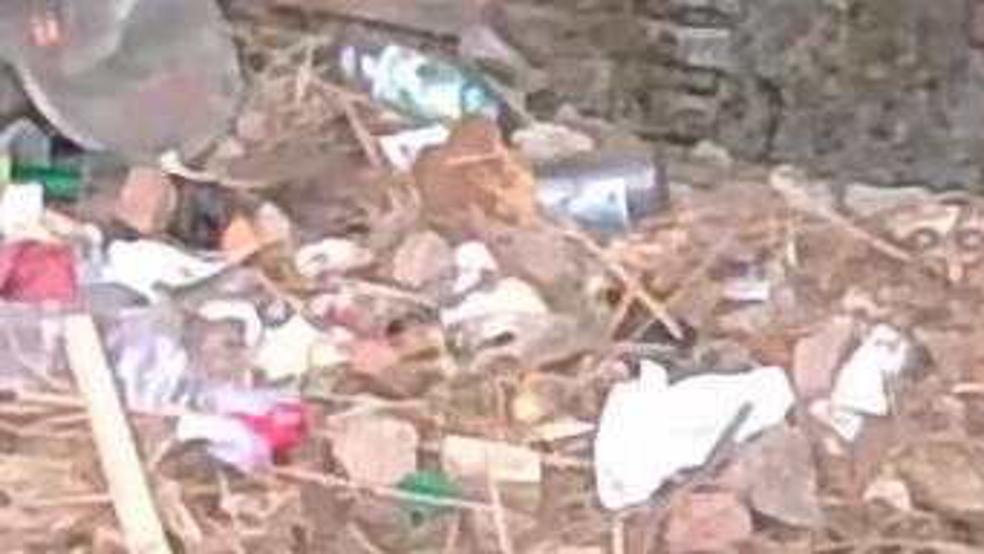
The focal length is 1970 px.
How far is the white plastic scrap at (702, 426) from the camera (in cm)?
146.8
